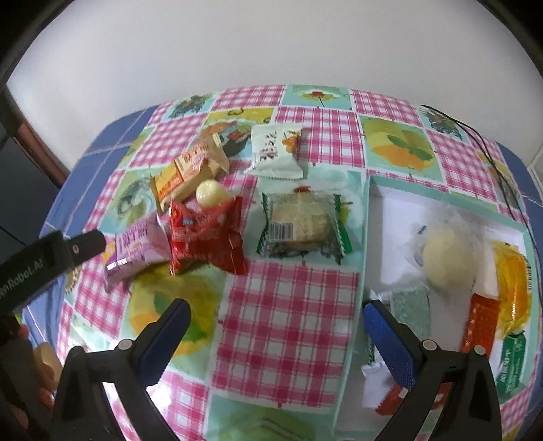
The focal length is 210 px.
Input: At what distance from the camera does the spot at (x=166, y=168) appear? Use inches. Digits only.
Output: 8.7
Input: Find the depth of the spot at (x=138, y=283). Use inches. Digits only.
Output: 7.6
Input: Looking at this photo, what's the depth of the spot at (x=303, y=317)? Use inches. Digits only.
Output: 6.5
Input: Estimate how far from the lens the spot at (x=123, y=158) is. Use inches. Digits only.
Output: 11.9
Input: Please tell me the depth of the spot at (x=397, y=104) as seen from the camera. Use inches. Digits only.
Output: 10.7
